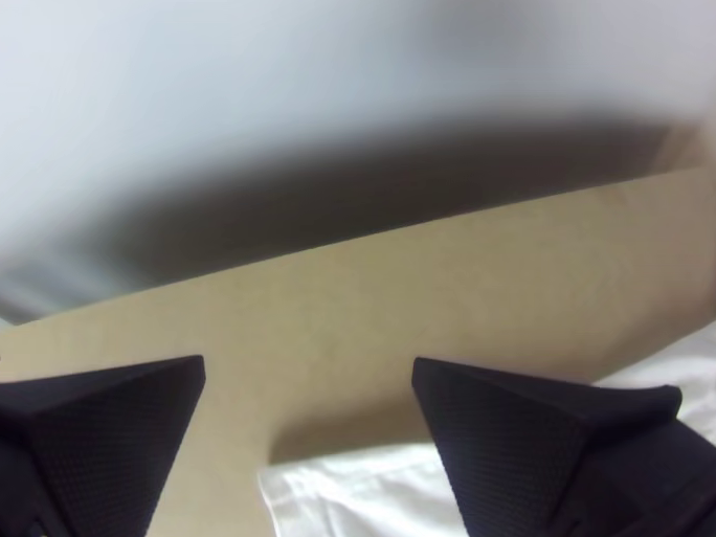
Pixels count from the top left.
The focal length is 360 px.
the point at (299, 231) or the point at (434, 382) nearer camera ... point at (434, 382)
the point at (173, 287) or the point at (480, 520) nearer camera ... point at (480, 520)
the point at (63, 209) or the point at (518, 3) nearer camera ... point at (518, 3)
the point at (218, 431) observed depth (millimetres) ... 182
